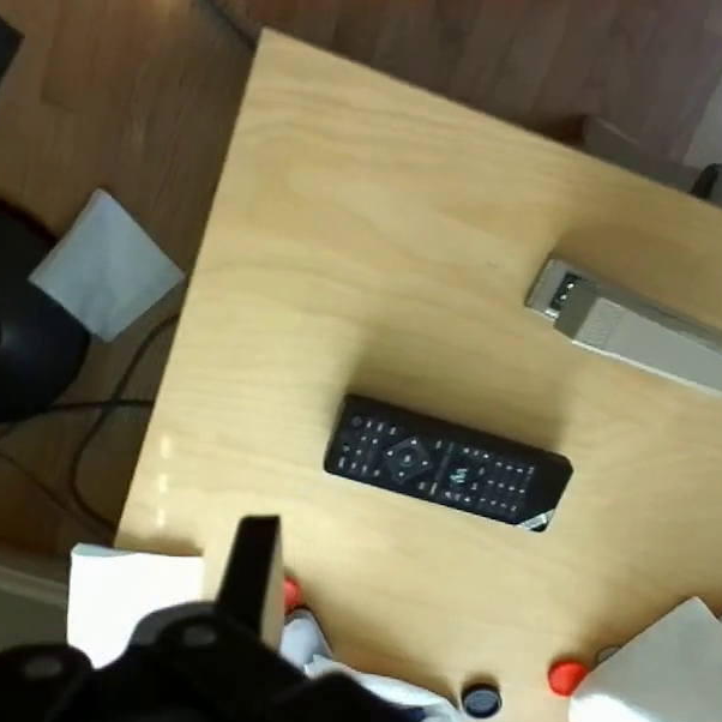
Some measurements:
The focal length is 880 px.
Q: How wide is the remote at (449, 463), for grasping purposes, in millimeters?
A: About 55 mm, judging by the image.
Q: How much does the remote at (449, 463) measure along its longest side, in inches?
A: Roughly 6.2 in at its longest.
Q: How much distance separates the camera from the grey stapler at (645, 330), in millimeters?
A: About 512 mm from the camera.
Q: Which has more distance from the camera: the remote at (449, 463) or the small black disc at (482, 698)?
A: the small black disc
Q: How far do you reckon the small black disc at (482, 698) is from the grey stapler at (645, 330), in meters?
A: I'd say 0.320 m.
